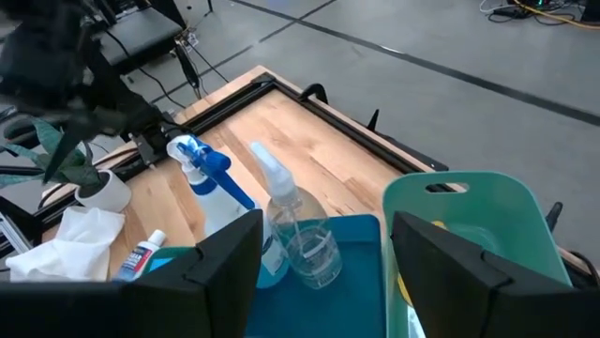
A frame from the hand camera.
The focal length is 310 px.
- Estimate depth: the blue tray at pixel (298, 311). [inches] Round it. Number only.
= 19
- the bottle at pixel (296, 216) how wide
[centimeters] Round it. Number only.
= 7
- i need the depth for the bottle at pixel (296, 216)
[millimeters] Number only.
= 379
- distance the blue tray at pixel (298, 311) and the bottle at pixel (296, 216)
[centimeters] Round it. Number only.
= 19
